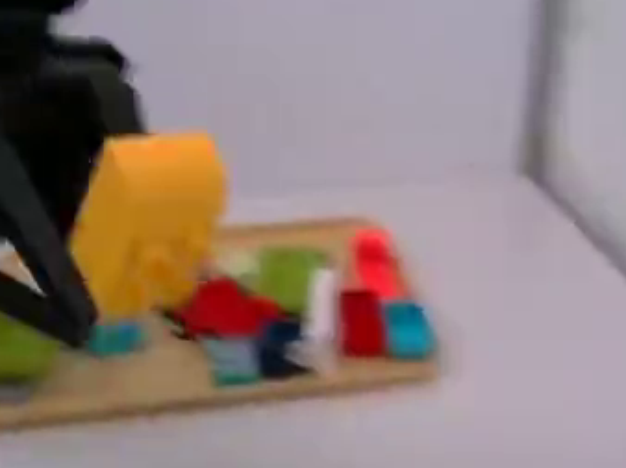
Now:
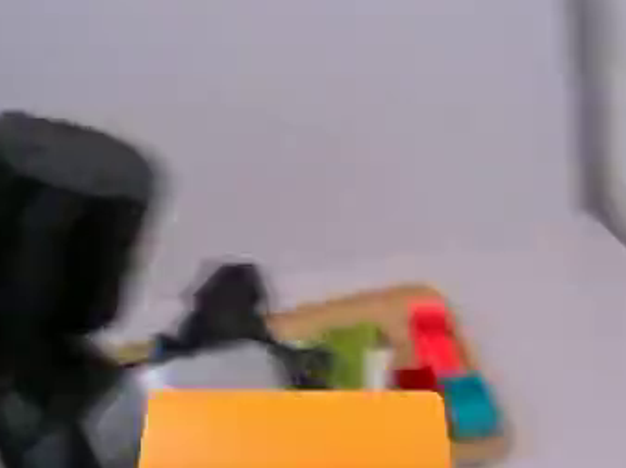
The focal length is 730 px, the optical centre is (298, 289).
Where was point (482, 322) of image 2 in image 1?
[420, 262]
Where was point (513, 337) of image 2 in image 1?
[449, 278]
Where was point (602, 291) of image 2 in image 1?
[535, 246]
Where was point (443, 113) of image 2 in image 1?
[405, 56]
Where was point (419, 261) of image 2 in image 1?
[362, 202]
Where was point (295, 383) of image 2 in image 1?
moved
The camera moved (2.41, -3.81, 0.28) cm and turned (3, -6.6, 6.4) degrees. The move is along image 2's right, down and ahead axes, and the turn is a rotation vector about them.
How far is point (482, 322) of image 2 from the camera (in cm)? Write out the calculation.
Same point in image 1: (420, 262)
Lens distortion: small
Corrected for the turn = (420, 262) rotated by (-3, 6.6, -6.4) degrees = (506, 281)
Disparity in y = 281 - 322 = -41 px
Pixels from centre = 281 - 289 = -8 px
Depth = (focal length * move down - pixels from centre * move ahead) / disparity = (730 * (-3.81) - (-8) * 0.28) / (-41) = (-2781.3 - (-2.24)) / (-41) = -2779.06 / (-41) = 67.8 cm
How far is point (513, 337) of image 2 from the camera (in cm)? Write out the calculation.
Same point in image 1: (449, 278)
Lens distortion: small
Corrected for the turn = (449, 278) rotated by (-3, 6.6, -6.4) degrees = (539, 294)
Disparity in y = 294 - 337 = -43 px
Pixels from centre = 294 - 289 = 5 px
Depth = (focal length * move down - pixels from centre * move ahead) / disparity = (730 * (-3.81) - 5 * 0.28) / (-43) = (-2781.3 - 1.4) / (-43) = -2782.7 / (-43) = 64.7 cm
